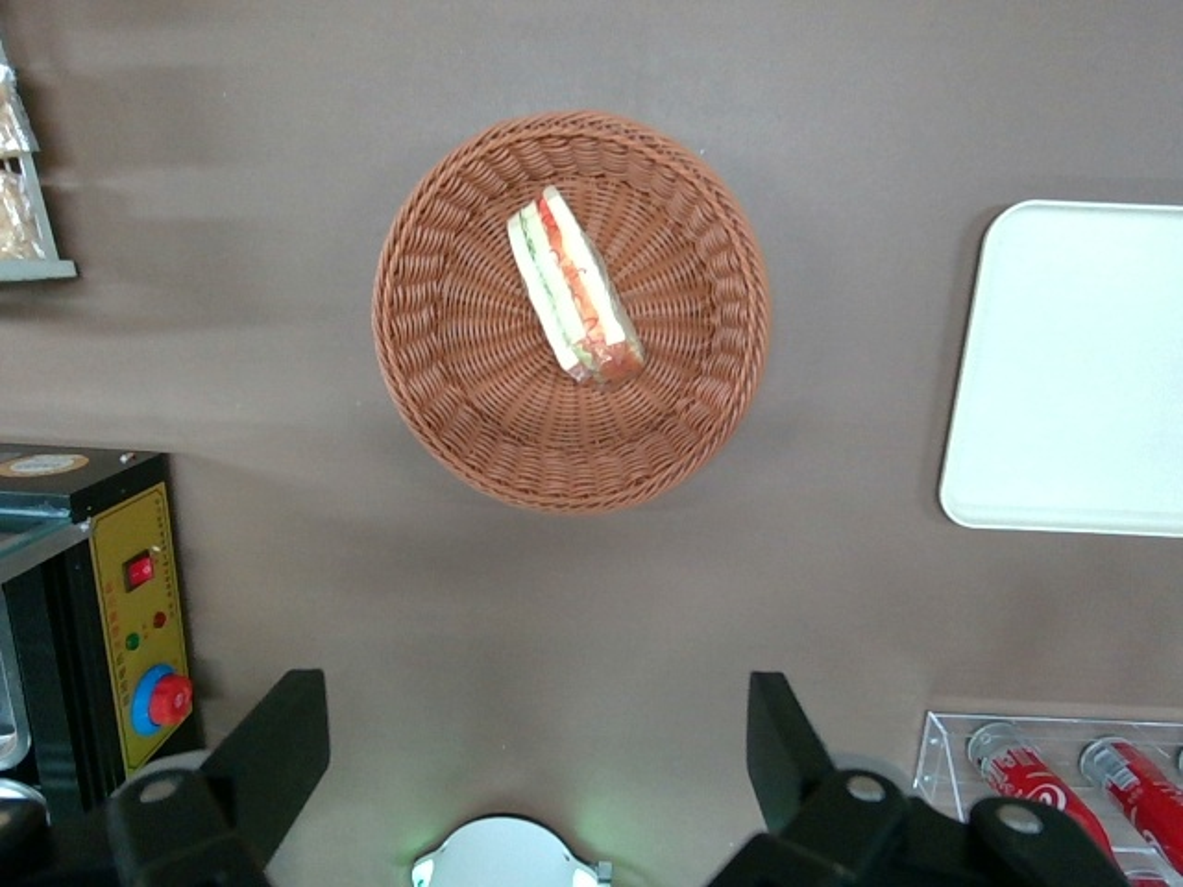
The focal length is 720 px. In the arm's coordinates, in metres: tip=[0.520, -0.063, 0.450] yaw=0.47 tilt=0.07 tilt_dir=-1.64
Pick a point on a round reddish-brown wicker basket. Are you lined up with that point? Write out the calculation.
Round reddish-brown wicker basket: pixel (444, 388)
Spot straight below the gripper: (598, 395)
Offset right in the image ≈ -0.124 m
Offset up in the image ≈ 0.007 m
Image right, in the arm's axes = (cos(yaw), sin(yaw)) = (cos(0.47), sin(0.47)) = (0.892, 0.453)
Image up, in the arm's axes = (-sin(yaw), cos(yaw)) = (-0.453, 0.892)
Move = offset right · image right + offset up · image up = -0.124 · (0.892, 0.453) + 0.007 · (-0.453, 0.892) = (-0.114, -0.050) m
Goal = tip + move = (0.520, -0.063) + (-0.114, -0.050) = (0.406, -0.113) m
Distance to move = √((-0.114)² + (-0.050)²) = 0.124 m
Lined up (within 0.02 m)? 0.124 ≥ 0.02, so no
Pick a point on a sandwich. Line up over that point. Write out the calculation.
Sandwich: pixel (573, 289)
Spot straight below the gripper: (598, 395)
Offset right in the image ≈ -0.013 m
Offset up in the image ≈ 0.085 m
Image right, in the arm's axes = (cos(yaw), sin(yaw)) = (cos(0.47), sin(0.47)) = (0.892, 0.453)
Image up, in the arm's axes = (-sin(yaw), cos(yaw)) = (-0.453, 0.892)
Move = offset right · image right + offset up · image up = -0.013 · (0.892, 0.453) + 0.085 · (-0.453, 0.892) = (-0.050, 0.070) m
Goal = tip + move = (0.520, -0.063) + (-0.050, 0.070) = (0.470, 0.007) m
Distance to move = √((-0.050)² + 0.070²) = 0.086 m
Already lined up (within 0.02 m)? 0.086 ≥ 0.02, so no
